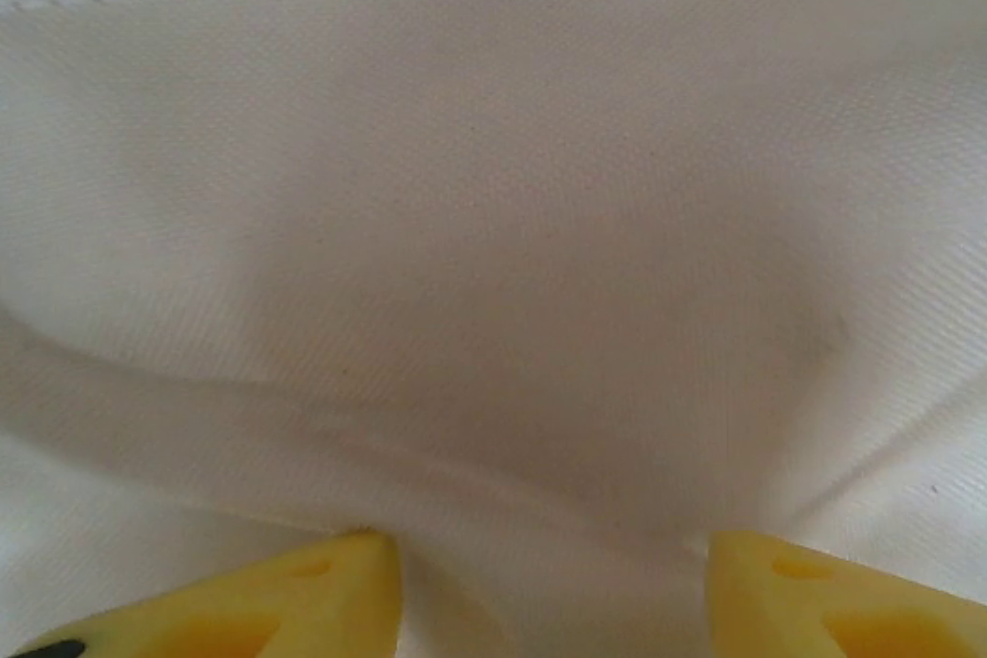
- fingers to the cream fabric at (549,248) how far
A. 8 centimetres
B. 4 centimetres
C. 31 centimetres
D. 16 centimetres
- B
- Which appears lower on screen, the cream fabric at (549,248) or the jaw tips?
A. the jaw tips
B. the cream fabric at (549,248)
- A
